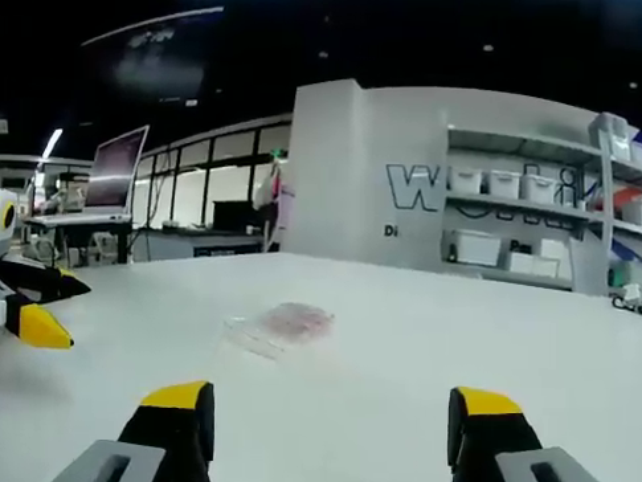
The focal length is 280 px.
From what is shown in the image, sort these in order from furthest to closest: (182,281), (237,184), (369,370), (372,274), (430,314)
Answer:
1. (237,184)
2. (372,274)
3. (182,281)
4. (430,314)
5. (369,370)

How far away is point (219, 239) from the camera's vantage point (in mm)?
2523

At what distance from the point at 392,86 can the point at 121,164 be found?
9.831 feet

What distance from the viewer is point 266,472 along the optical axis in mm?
111

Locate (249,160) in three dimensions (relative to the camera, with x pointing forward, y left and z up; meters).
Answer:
(4.196, 1.118, 1.269)

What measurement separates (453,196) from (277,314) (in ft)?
6.949

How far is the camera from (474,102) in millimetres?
2426

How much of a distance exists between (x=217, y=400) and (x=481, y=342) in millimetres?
334

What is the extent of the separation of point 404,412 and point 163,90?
13.839 ft

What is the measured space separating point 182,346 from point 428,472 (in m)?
0.253

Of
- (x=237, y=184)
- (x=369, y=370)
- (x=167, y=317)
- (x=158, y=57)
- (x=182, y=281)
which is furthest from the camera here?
(x=237, y=184)

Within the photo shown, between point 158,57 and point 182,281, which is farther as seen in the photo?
point 158,57

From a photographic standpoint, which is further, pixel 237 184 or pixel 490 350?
pixel 237 184

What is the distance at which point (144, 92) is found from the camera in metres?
2.898

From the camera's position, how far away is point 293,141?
3.077 m

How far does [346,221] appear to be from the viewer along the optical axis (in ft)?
9.356

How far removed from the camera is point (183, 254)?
2259mm

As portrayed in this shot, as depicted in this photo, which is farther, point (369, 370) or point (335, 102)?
point (335, 102)

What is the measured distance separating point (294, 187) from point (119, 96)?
9.734 feet

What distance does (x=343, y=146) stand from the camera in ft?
9.356

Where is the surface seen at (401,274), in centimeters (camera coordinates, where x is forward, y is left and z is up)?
(93.4, -27.8, -11.4)

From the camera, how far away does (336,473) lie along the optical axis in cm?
11.5

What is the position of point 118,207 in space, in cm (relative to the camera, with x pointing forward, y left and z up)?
(60.1, 53.7, 10.0)
